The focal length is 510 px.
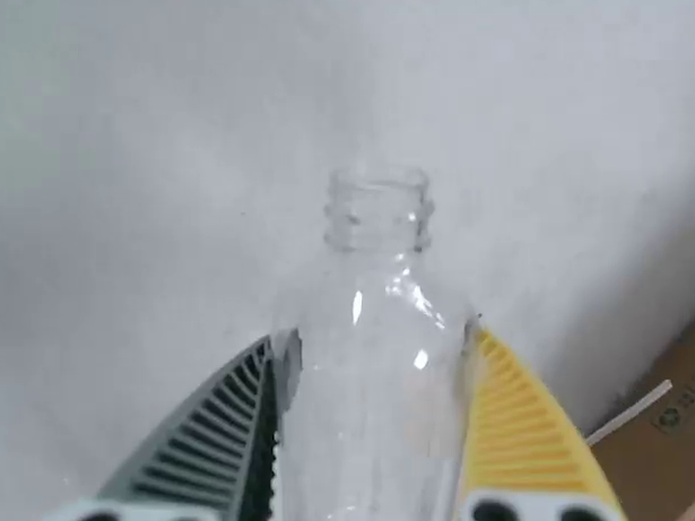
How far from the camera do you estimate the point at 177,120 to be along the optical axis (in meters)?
0.174

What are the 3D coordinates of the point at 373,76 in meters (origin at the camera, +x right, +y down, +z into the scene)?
(0.009, -0.064, 0.177)

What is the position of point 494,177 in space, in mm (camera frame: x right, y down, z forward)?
(54, -30, 187)

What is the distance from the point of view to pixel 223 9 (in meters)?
0.169

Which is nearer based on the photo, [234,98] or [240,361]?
[240,361]

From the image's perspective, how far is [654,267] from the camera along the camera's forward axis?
0.655ft

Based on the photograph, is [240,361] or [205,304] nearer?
[240,361]

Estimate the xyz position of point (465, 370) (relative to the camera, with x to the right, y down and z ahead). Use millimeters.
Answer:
(27, 25, 117)

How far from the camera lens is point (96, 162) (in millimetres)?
175

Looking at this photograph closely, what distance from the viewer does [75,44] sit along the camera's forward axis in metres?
0.167

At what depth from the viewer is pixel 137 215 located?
0.179 metres

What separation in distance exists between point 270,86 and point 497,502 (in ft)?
0.479

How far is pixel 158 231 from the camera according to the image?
0.593 feet

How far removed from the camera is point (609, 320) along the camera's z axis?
7.96 inches

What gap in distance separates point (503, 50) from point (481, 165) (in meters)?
0.040

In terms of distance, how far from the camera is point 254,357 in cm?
11.7

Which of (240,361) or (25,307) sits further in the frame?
(25,307)

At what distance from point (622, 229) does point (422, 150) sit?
0.084 metres

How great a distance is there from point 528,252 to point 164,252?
0.135m

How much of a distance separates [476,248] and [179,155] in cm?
11.2

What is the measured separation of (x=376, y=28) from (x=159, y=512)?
0.157 meters
